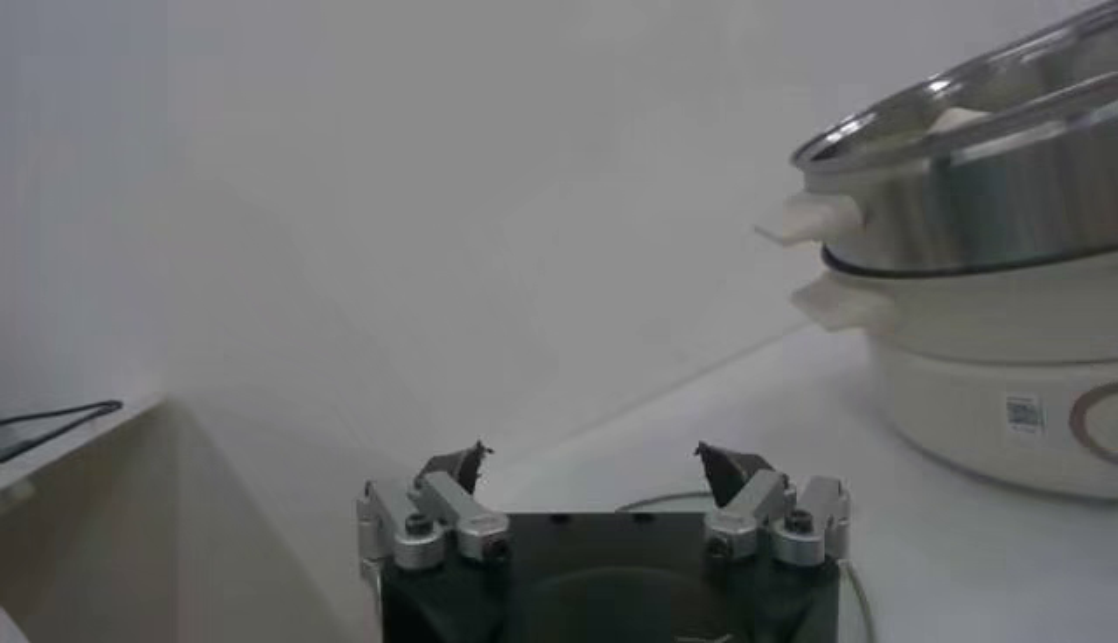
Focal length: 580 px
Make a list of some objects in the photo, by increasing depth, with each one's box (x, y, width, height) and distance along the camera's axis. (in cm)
1. white electric cooking pot: [758, 3, 360, 495], 26.8 cm
2. black cable: [0, 400, 122, 63], 61.2 cm

